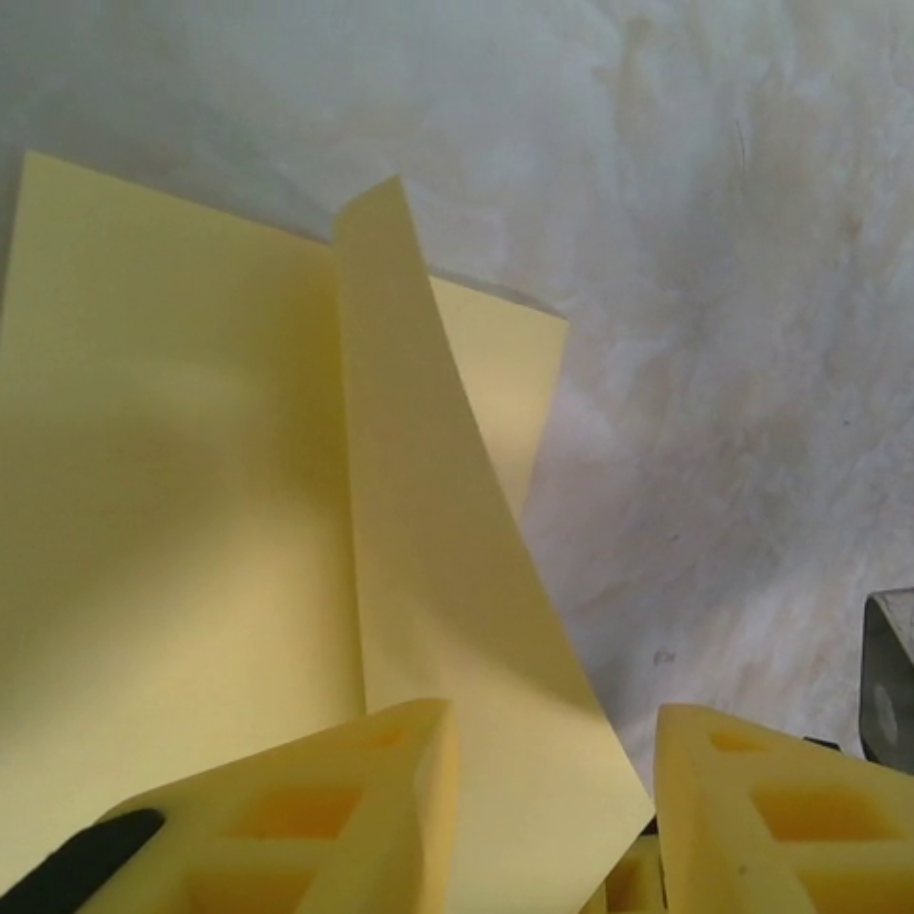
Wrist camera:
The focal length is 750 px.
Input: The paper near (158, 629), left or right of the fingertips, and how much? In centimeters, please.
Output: 5.7 cm left.
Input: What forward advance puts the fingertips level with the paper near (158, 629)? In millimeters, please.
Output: Roughly 15 mm.
